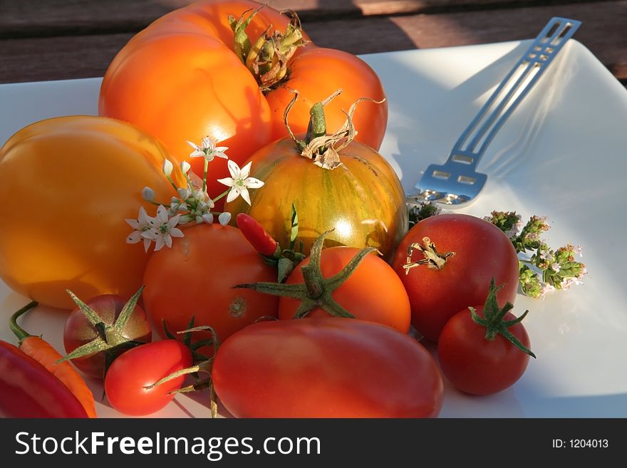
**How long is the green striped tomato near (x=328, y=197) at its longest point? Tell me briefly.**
It comes to about 2.6 in.

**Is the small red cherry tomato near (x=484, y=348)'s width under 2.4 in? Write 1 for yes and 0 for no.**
1

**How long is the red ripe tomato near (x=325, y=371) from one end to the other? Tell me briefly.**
About 2.8 in, I think.

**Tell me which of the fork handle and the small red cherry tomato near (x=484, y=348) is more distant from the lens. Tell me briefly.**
The fork handle is further away.

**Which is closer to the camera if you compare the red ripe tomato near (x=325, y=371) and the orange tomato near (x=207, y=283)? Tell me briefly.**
The red ripe tomato, I think.

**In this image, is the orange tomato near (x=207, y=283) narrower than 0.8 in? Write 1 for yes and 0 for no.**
0

